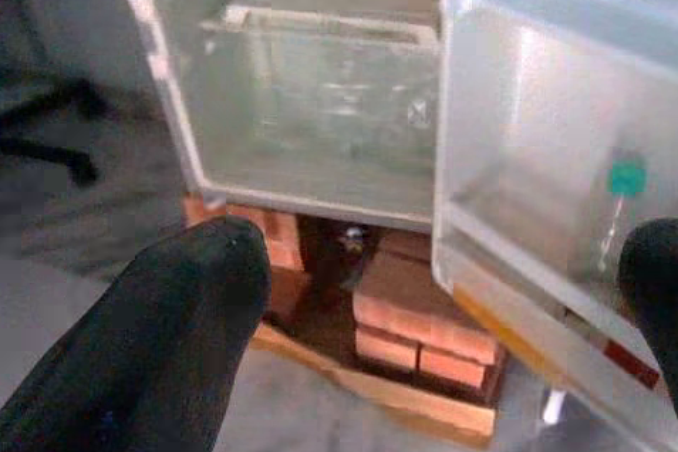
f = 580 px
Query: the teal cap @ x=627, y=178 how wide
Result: approx. 2.8 centimeters
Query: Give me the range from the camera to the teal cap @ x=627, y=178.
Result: approx. 46.5 centimeters
